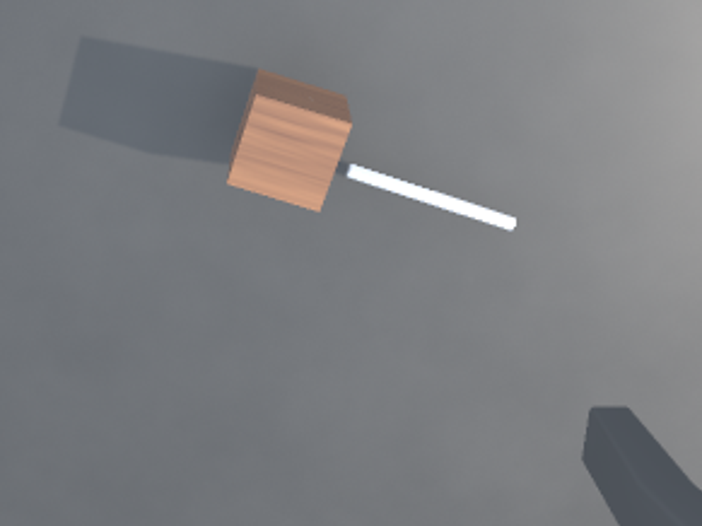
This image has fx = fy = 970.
### So how far away from us is the cube near (290, 141) in this picture?
About 308 millimetres

### What depth does the camera see the spot at (543, 247) at?
About 366 millimetres

### What distance is there between the cube near (290, 141) and the spot at (220, 312)?
About 90 millimetres

### How far does the spot at (252, 437) lie from the point of view of this shot?
About 396 millimetres

### Would you say the spot at (211, 20) or the spot at (220, 312) is farther from the camera?
The spot at (220, 312)

### Estimate the real-world distance between the spot at (252, 437) and the spot at (211, 20).
About 170 millimetres

### Could you estimate how far the spot at (10, 225) is from the camera?
About 349 millimetres

### The spot at (117, 382) is how far from the camera?
About 381 millimetres

